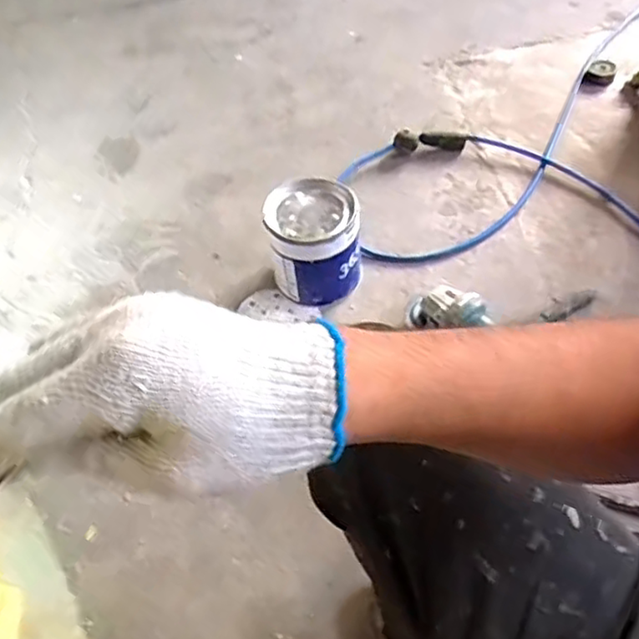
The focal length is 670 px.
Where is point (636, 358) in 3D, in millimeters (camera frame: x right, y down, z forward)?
(153, 19, 323)

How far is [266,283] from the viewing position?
3.816 feet

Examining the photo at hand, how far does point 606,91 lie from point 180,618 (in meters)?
1.383

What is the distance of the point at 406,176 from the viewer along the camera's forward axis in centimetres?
130.1

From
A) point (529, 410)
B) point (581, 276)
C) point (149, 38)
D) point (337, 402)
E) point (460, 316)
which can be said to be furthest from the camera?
point (149, 38)

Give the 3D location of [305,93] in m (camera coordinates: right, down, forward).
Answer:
(-0.032, -0.517, 1.524)

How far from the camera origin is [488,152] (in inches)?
52.40

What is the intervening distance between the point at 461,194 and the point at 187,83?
2.494 feet

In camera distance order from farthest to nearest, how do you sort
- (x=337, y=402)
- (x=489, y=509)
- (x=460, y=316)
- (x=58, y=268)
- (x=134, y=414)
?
(x=58, y=268) > (x=460, y=316) > (x=489, y=509) > (x=337, y=402) > (x=134, y=414)

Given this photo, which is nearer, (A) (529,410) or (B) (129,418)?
(B) (129,418)

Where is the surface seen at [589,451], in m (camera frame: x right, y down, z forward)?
(0.128, 0.063, 0.318)

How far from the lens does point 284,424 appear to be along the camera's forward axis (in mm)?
245

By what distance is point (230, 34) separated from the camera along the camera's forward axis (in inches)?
71.91

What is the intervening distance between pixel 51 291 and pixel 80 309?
75 millimetres

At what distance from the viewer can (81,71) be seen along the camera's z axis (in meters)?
1.790

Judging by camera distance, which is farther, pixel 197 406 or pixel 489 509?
pixel 489 509

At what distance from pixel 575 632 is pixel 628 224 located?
35.94 inches

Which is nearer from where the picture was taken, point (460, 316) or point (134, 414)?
point (134, 414)

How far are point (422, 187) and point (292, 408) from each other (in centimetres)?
110.3

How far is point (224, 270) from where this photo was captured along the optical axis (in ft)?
3.999

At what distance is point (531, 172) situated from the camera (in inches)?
51.12

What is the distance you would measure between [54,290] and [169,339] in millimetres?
1091

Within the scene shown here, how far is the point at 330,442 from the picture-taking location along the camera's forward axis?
10.03 inches
